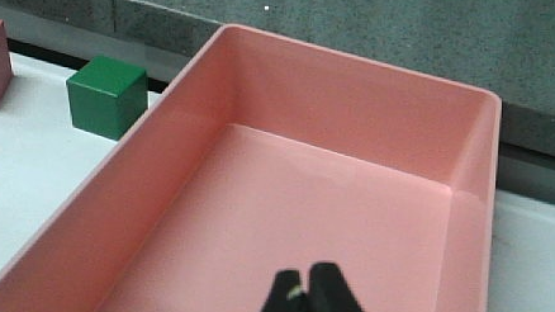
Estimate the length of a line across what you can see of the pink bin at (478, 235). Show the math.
Actual size ≈ 25.2 cm
Opposite edges: (45, 226), (490, 258)
Size in pixels = √((490 - 45)² + (258 - 226)²) = 446 px
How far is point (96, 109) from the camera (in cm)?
53.6
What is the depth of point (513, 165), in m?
0.556
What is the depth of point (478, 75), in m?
0.540
